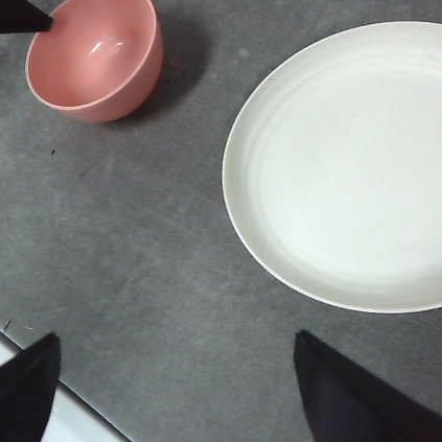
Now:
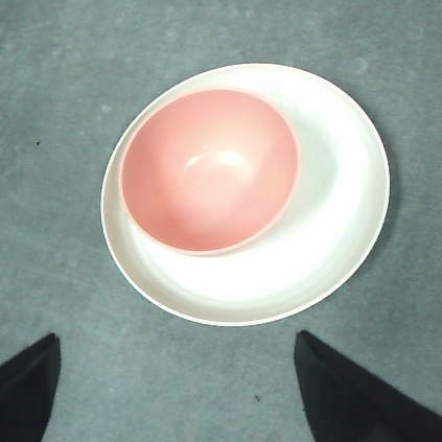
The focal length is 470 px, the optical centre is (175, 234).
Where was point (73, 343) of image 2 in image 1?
[170, 288]
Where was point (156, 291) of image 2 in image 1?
[265, 254]
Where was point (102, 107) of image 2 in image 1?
[241, 51]
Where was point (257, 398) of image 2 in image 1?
hidden
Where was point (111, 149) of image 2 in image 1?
[243, 99]
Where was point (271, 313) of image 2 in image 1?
[391, 305]
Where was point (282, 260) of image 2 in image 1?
[415, 250]
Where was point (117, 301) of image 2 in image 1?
[221, 256]
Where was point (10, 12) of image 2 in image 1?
out of view
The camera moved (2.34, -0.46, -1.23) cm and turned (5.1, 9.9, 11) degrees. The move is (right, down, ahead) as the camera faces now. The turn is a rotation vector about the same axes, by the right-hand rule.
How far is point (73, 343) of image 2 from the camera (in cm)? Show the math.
Match in image 1: (170, 288)
Lens distortion: small
With the camera's turn undone = (170, 288) rotated by (-5.1, -9.9, -11) degrees = (103, 340)
Disparity in x = 103 - 73 = 30 px
Pixels from centre = 103 - 175 = -72 px
Depth = (focal length * move right - pixels from centre * move ahead) / disparity = (470 * 2.34 - (-72) * (-1.23)) / 30 = (1099.8 - 88.56) / 30 = 1011.24 / 30 = 33.7 cm
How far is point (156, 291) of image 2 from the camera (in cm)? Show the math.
Match in image 1: (265, 254)
Lens distortion: small
With the camera's turn undone = (265, 254) rotated by (-5.1, -9.9, -11) degrees = (190, 286)
Disparity in x = 190 - 156 = 34 px
Pixels from centre = 190 - 175 = 15 px
Depth = (focal length * move right - pixels from centre * move ahead) / disparity = (470 * 2.34 - 15 * (-1.23)) / 34 = (1099.8 - (-18.45)) / 34 = 1118.25 / 34 = 32.9 cm
